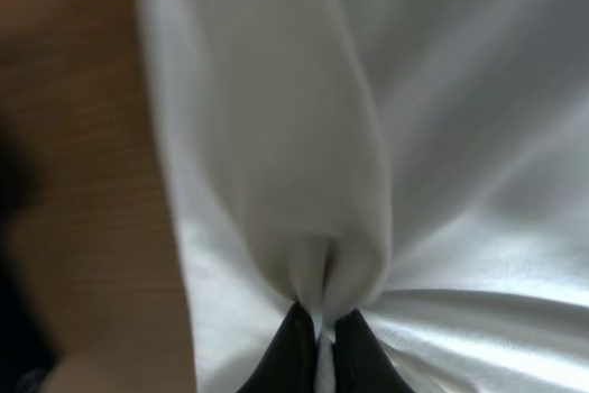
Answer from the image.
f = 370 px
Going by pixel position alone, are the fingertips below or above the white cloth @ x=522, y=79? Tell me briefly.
The fingertips appear below the white cloth @ x=522, y=79 in the picture.
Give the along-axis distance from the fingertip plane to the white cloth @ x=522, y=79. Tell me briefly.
0.5 cm ahead.
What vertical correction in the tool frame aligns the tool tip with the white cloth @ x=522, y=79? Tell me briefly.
Move 6.1 cm up.
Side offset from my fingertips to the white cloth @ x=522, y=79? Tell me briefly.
Should be 4.1 cm to the right.
